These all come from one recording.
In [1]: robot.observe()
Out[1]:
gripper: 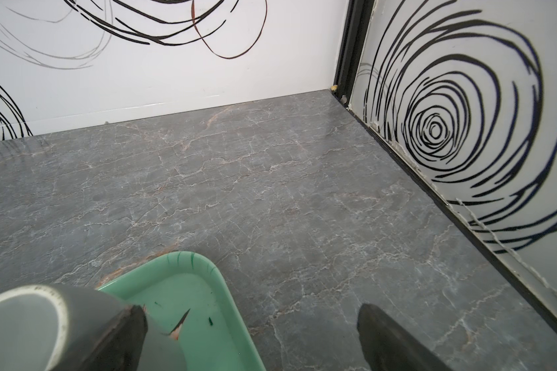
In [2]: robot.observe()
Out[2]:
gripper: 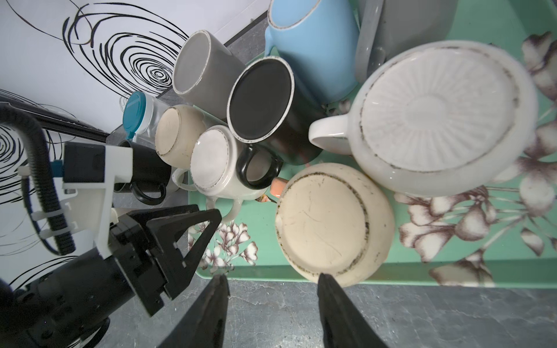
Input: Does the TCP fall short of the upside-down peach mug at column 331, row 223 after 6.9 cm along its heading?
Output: no
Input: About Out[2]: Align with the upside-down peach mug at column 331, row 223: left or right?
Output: right
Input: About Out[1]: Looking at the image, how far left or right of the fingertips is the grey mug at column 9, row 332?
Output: left 9.3 cm
